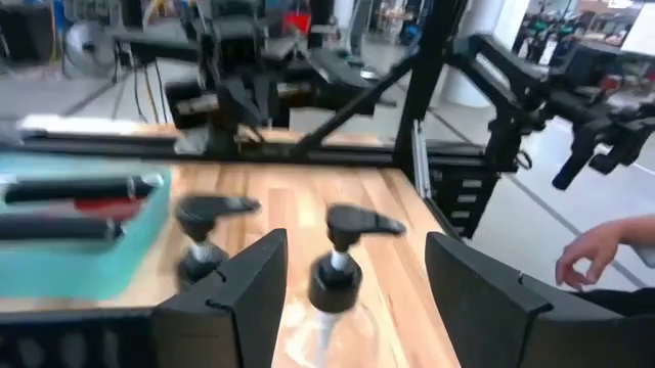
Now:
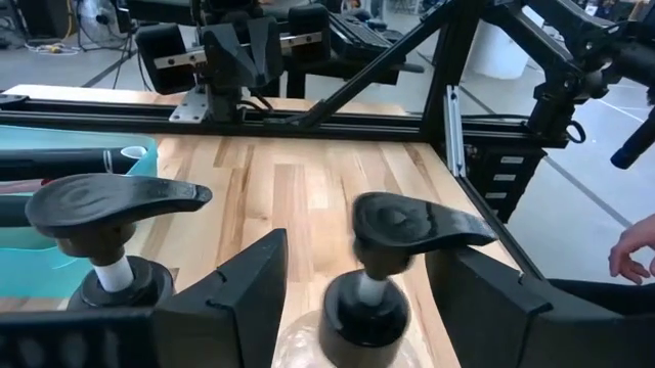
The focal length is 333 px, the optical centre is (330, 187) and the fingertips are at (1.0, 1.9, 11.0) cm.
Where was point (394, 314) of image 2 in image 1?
[353, 274]
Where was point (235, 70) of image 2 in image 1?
[243, 114]
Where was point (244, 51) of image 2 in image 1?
[250, 101]
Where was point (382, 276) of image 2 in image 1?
[343, 248]
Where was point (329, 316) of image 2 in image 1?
[315, 280]
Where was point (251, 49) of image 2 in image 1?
[256, 100]
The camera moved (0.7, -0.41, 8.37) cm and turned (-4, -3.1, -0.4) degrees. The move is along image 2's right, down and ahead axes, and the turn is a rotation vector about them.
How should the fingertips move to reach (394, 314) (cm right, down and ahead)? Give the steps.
Same point in image 1: (353, 274)
Lens distortion: small
Corrected for the turn = (353, 274) rotated by (4, 3.1, 0.4) degrees = (370, 250)
Disparity in y = 250 - 314 = -64 px
Pixels from centre = 250 - 187 = 63 px
Depth = (focal length · move down - pixels from centre · move ahead) / disparity = (333 · (-0.41) - 63 · 8.37) / (-64) = (-136.53 - 527.31) / (-64) = -663.84 / (-64) = 10.4 cm
Right of the camera = (x - centre x) · depth / focal length = (394 - 330) · 10.4 / 333 = 2.0 cm
Down from the camera = (y - centre y) · depth / focal length = (314 - 187) · 10.4 / 333 = 4.0 cm
Offset = (right, down, depth) - fingertips = (2.0, 4.0, 10.4) - (1.0, 1.9, 11.0) = (1.0, 2.1, -0.6) cm
If I closed now, would that point be between the fingertips? maybe
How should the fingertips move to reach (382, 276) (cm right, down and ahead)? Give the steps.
Same point in image 1: (343, 248)
Lens distortion: small
Corrected for the turn = (343, 248) rotated by (4, 3.1, 0.4) degrees = (361, 225)
Disparity in y = 225 - 276 = -51 px
Pixels from centre = 225 - 187 = 38 px
Depth = (focal length · move down - pixels from centre · move ahead) / disparity = (333 · (-0.41) - 38 · 8.37) / (-51) = (-136.53 - 318.06) / (-51) = -454.59 / (-51) = 8.9 cm
Right of the camera = (x - centre x) · depth / focal length = (382 - 330) · 8.9 / 333 = 1.4 cm
Down from the camera = (y - centre y) · depth / focal length = (276 - 187) · 8.9 / 333 = 2.4 cm
Offset = (right, down, depth) - fingertips = (1.4, 2.4, 8.9) - (1.0, 1.9, 11.0) = (0.4, 0.5, -2.1) cm
If I closed now, would that point be between the fingertips? yes
